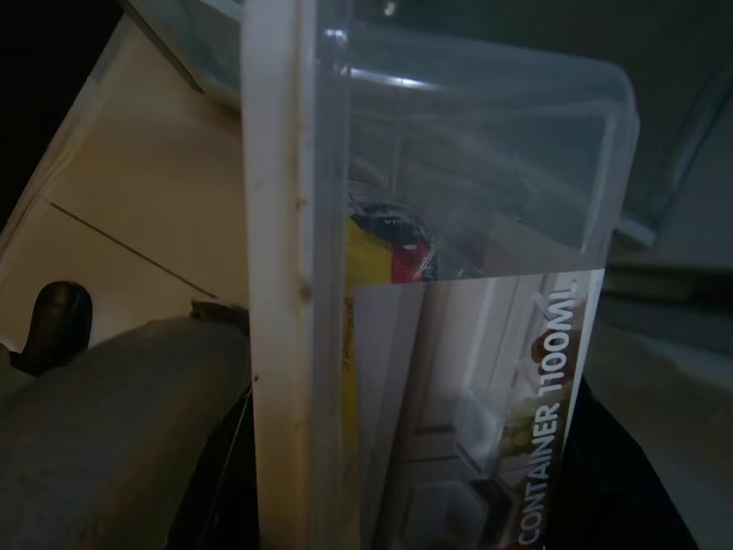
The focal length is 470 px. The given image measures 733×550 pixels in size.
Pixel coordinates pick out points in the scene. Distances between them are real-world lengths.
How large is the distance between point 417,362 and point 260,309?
2.2 cm

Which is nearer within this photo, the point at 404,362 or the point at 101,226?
the point at 404,362

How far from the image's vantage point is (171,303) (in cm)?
61.8

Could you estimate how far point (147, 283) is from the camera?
61.7 centimetres

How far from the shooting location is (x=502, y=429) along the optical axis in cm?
6.5

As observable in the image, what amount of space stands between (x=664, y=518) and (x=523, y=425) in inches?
0.80

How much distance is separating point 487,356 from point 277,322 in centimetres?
2.9

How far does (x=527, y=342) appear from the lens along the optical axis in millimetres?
63

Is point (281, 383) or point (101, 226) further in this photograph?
point (101, 226)

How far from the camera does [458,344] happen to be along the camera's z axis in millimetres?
63

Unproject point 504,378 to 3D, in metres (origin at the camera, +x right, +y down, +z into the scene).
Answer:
(0.019, 0.015, 0.064)

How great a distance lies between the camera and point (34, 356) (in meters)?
0.604

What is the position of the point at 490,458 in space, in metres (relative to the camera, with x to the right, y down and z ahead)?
(0.018, 0.027, 0.065)

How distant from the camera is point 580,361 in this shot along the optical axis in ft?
0.212

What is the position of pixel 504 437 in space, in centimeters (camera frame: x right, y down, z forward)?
(1.9, 2.4, 6.5)

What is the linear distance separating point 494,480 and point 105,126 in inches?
27.39

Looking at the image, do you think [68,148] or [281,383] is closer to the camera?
[281,383]

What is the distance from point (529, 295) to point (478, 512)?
0.106 ft

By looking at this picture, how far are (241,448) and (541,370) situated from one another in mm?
44

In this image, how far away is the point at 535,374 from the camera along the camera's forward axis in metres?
0.064

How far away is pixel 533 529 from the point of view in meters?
0.068
